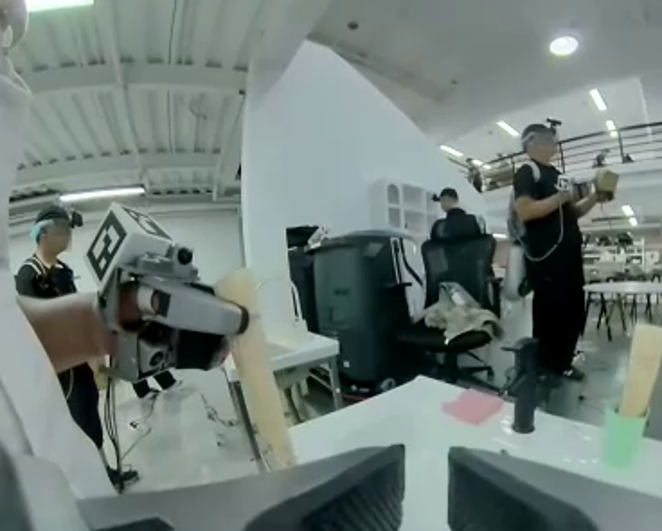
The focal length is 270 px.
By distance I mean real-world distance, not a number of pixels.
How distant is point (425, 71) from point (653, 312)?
686.9 centimetres

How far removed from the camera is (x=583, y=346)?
161.6 cm

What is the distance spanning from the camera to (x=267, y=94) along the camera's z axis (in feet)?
6.25

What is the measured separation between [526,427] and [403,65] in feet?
24.16

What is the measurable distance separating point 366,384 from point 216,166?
137.01 inches

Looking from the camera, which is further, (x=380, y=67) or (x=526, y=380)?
(x=380, y=67)

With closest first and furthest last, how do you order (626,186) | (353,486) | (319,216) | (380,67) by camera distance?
(353,486) → (319,216) → (626,186) → (380,67)

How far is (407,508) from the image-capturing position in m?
0.28

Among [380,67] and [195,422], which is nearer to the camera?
[195,422]

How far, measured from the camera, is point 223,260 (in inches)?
191.38

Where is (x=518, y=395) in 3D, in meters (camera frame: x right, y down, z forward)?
(0.311, 0.221, 0.351)

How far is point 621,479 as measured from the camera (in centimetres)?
15.4

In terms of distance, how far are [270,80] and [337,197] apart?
4.386 feet

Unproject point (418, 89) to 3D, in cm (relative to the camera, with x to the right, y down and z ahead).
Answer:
(191.0, -465.1, 637.5)

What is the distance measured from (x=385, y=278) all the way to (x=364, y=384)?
66.9 cm

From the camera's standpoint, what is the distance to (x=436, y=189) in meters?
3.74

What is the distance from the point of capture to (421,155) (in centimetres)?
367.8

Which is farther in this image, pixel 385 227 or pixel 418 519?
pixel 385 227

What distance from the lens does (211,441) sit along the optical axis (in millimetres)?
1813

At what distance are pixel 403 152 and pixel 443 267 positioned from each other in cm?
239.8

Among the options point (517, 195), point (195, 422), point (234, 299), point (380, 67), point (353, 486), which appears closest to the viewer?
point (353, 486)

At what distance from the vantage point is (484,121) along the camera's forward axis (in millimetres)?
6111

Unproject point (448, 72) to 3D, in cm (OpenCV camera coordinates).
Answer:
(240.3, -474.6, 557.2)
